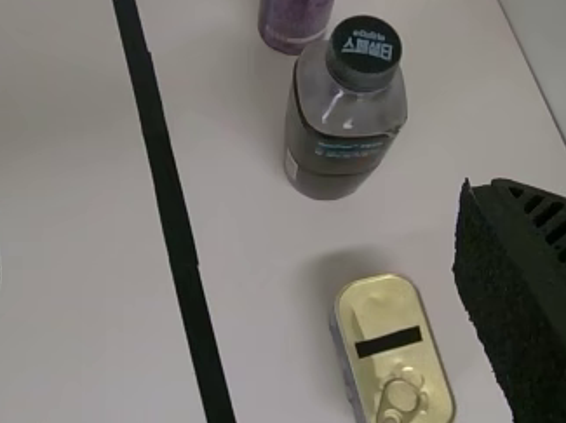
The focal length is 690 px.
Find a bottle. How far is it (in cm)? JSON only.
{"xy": [345, 115], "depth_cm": 39.1}
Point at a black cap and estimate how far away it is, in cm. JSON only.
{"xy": [364, 46], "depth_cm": 36.7}
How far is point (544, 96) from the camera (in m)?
0.557
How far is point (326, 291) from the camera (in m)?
0.479
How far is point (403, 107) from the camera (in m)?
0.403
